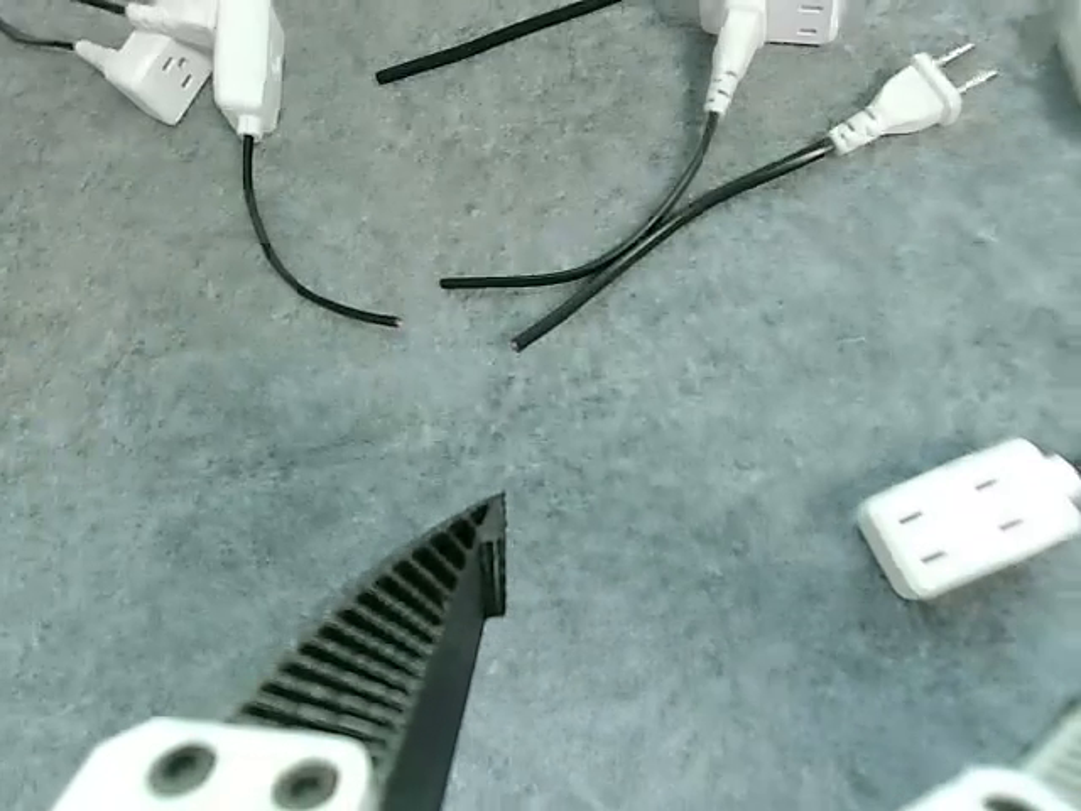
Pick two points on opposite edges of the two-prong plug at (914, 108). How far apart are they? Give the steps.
True span ≈ 1.9 cm
Endpoints: (891, 82), (930, 126)
Span in the image = √((930 - 891)² + (126 - 82)²) = 59 px
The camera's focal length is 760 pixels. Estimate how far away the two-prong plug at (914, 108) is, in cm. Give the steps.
Distance from the camera = focal length × true span / span in the image = 760 × 1.9 / 59 = 24.5 cm
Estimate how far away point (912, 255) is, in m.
0.245
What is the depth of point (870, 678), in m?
0.218
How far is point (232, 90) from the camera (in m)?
0.305
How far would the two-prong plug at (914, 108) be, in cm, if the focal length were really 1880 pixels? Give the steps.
Distance from the camera = focal length × true span / span in the image = 1880 × 1.9 / 59 = 60.5 cm
